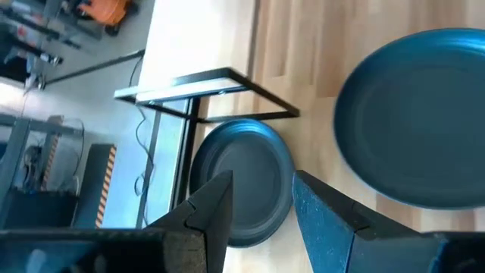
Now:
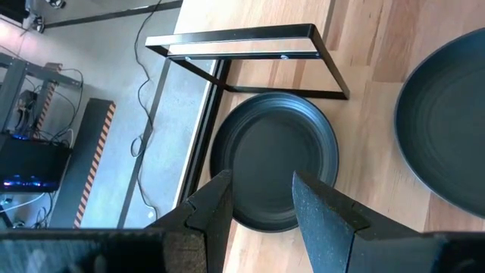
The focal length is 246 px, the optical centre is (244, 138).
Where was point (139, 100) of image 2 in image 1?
[137, 140]
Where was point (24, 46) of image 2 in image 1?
[27, 104]
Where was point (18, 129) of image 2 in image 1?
[26, 184]
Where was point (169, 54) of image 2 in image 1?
[136, 101]
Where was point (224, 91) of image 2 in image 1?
[197, 123]
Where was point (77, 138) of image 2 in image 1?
[82, 185]
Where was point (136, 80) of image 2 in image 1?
[133, 121]
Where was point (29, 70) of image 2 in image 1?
[32, 126]
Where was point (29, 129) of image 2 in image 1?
[36, 182]
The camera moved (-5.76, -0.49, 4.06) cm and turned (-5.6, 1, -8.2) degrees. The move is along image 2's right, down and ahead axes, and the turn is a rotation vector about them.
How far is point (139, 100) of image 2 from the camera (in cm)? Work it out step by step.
Same point in image 1: (137, 140)
Lens distortion: small
Without the rotation = (137, 140) rotated by (5.6, -1, 8.2) degrees = (134, 100)
Parallax in x = 134 - 139 = -5 px, too small to triangulate
Depth ≈ 201.1 cm
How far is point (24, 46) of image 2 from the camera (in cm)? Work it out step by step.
Same point in image 1: (27, 104)
Lens distortion: small
Without the rotation = (27, 104) rotated by (5.6, -1, 8.2) degrees = (23, 46)
Parallax in x = 23 - 24 = -1 px, too small to triangulate
Depth ≈ 379.0 cm
